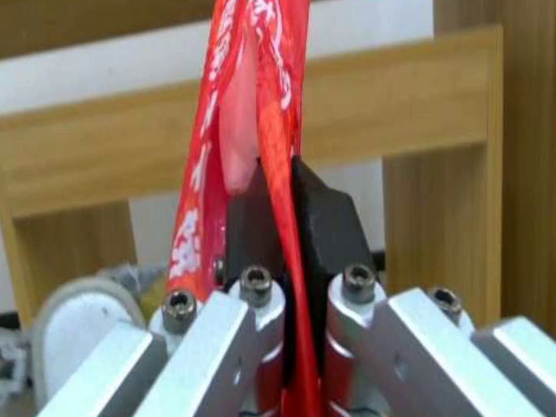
Question: Does the spot at pixel (56,250) lie beyond 40 cm of the camera?
Answer: yes

Question: How far apart, point to point, are the spot at pixel (430,102) and the spot at pixel (56,250)?
Answer: 49 cm

Question: What is the distance between the camera and the spot at pixel (543,302)?
Answer: 53 cm

Question: Please identify which of the spot at pixel (380,25) and the spot at pixel (92,31) is nearest the camera.
Answer: the spot at pixel (92,31)

Question: the camera and the spot at pixel (375,192) less than 50 cm apart?
Answer: no

Question: What's the distance between the spot at pixel (543,302) and the spot at pixel (48,177)?
Answer: 63 cm

